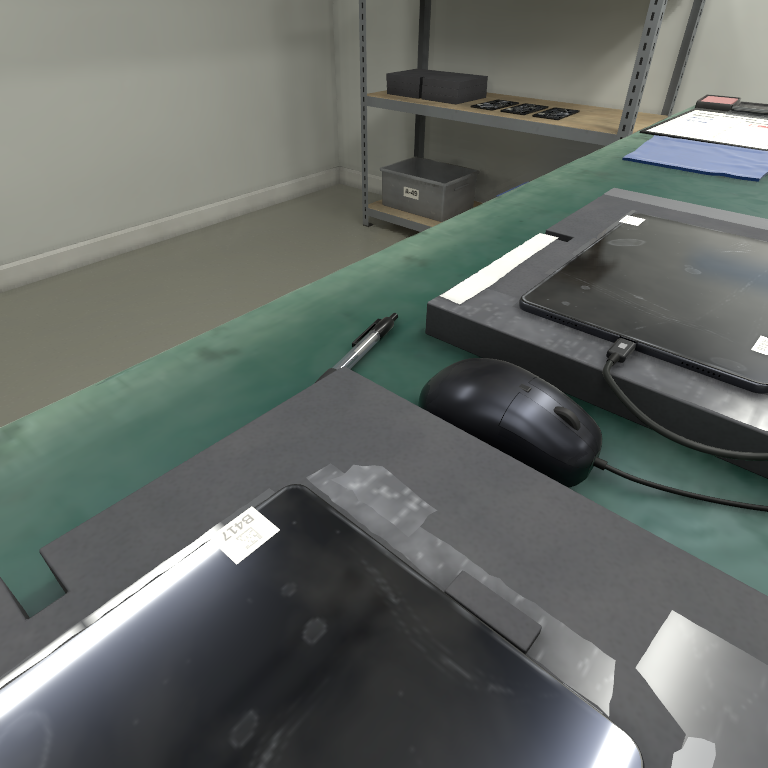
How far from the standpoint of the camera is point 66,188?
216.7cm

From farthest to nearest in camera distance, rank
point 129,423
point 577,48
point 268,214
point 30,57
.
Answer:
point 268,214 > point 577,48 > point 30,57 > point 129,423

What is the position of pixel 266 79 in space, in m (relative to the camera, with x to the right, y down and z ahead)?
(-0.587, -1.522, 2.659)

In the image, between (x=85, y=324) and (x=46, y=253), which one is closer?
(x=85, y=324)

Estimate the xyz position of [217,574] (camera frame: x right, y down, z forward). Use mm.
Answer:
(-64, 73, 205)

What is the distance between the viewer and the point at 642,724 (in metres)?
0.171

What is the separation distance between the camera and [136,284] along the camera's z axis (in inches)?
86.20

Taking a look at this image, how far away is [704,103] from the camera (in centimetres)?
116.0

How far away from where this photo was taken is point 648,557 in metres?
0.221

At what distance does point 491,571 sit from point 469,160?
276.8cm

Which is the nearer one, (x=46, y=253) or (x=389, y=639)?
(x=389, y=639)

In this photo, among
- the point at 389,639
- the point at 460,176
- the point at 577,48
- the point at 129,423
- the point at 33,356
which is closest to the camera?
the point at 389,639

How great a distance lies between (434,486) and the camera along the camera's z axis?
0.251 m

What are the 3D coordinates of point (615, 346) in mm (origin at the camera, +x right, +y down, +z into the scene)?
(147, -24, 337)

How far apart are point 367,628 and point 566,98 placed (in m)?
2.560

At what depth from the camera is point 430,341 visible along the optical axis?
404 mm

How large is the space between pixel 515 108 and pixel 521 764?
2.335 metres

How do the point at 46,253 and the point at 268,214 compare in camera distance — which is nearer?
the point at 46,253

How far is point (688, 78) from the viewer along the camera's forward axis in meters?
1.954

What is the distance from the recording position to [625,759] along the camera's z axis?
0.514 ft

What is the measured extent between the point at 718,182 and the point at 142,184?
7.720ft

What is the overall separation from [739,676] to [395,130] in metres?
3.077

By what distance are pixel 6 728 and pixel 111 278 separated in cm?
237.5
